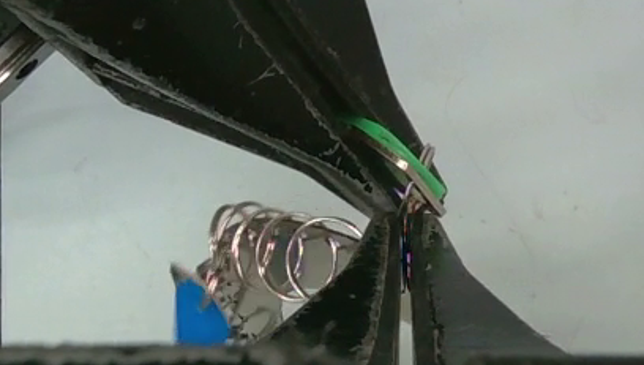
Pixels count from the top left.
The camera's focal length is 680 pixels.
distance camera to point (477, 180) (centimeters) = 46.1
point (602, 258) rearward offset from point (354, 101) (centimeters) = 29.6
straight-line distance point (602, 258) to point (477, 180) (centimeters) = 9.7
